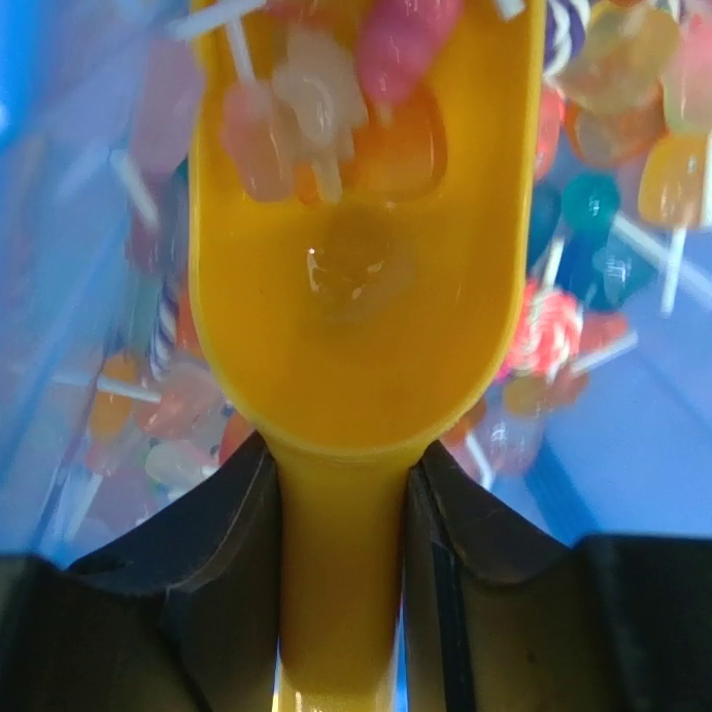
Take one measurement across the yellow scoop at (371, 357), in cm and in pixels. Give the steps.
True size: about 5.2 cm
Edge pixels: (203, 348), (497, 365)
Size in the image = sqrt((497 - 203)^2 + (365 - 348)^2) = 294 px
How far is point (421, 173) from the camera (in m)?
0.130
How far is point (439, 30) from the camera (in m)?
0.118
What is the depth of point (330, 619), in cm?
11.6
